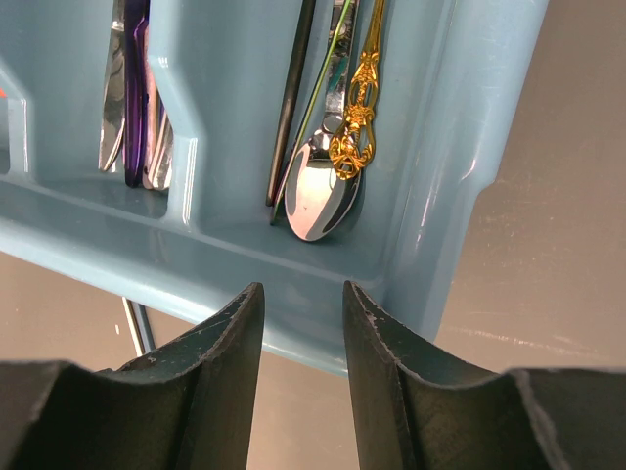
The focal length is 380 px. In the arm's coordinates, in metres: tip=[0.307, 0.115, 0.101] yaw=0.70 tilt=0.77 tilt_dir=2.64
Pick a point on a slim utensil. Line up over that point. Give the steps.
Slim utensil: at (300, 43)
Going straight down, the gripper lands at: (338, 261)
Gap right in the picture ≈ -0.028 m
Gap up in the picture ≈ 0.114 m
Picture right, in the arm's axes = (cos(yaw), sin(yaw)) = (cos(0.70), sin(0.70)) = (0.765, 0.644)
Picture up, in the arm's axes = (-sin(yaw), cos(yaw)) = (-0.644, 0.765)
Move = gap right · picture right + gap up · picture up = -0.028 · (0.765, 0.644) + 0.114 · (-0.644, 0.765) = (-0.095, 0.069) m
Goal = tip + move = (0.307, 0.115) + (-0.095, 0.069) = (0.212, 0.184) m
Distance to move = √((-0.095)² + 0.069²) = 0.117 m
Lined up before the move (within 0.02 m)? 0.117 ≥ 0.02, so no
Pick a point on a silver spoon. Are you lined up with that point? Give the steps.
Silver spoon: at (318, 200)
Going straight down, the gripper lands at: (338, 261)
Gap right in the picture ≈ -0.015 m
Gap up in the picture ≈ 0.030 m
Picture right, in the arm's axes = (cos(yaw), sin(yaw)) = (cos(0.70), sin(0.70)) = (0.765, 0.644)
Picture up, in the arm's axes = (-sin(yaw), cos(yaw)) = (-0.644, 0.765)
Move = gap right · picture right + gap up · picture up = -0.015 · (0.765, 0.644) + 0.030 · (-0.644, 0.765) = (-0.031, 0.013) m
Goal = tip + move = (0.307, 0.115) + (-0.031, 0.013) = (0.276, 0.128) m
Distance to move = √((-0.031)² + 0.013²) = 0.034 m
Lined up (within 0.02 m)? 0.034 ≥ 0.02, so no
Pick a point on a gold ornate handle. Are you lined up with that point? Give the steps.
Gold ornate handle: at (348, 159)
Going straight down, the gripper lands at: (338, 261)
Gap right in the picture ≈ -0.001 m
Gap up in the picture ≈ 0.053 m
Picture right, in the arm's axes = (cos(yaw), sin(yaw)) = (cos(0.70), sin(0.70)) = (0.765, 0.644)
Picture up, in the arm's axes = (-sin(yaw), cos(yaw)) = (-0.644, 0.765)
Move = gap right · picture right + gap up · picture up = -0.001 · (0.765, 0.644) + 0.053 · (-0.644, 0.765) = (-0.035, 0.040) m
Goal = tip + move = (0.307, 0.115) + (-0.035, 0.040) = (0.272, 0.155) m
Distance to move = √((-0.035)² + 0.040²) = 0.053 m
Lined up (within 0.02 m)? 0.053 ≥ 0.02, so no
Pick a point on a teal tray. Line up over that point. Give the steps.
Teal tray: at (177, 252)
Going straight down, the gripper lands at: (338, 261)
Gap right in the picture ≈ -0.076 m
Gap up in the picture ≈ 0.005 m
Picture right, in the arm's axes = (cos(yaw), sin(yaw)) = (cos(0.70), sin(0.70)) = (0.765, 0.644)
Picture up, in the arm's axes = (-sin(yaw), cos(yaw)) = (-0.644, 0.765)
Move = gap right · picture right + gap up · picture up = -0.076 · (0.765, 0.644) + 0.005 · (-0.644, 0.765) = (-0.061, -0.045) m
Goal = tip + move = (0.307, 0.115) + (-0.061, -0.045) = (0.246, 0.070) m
Distance to move = √((-0.061)² + (-0.045)²) = 0.076 m
Lined up before the move (within 0.02 m)? 0.076 ≥ 0.02, so no
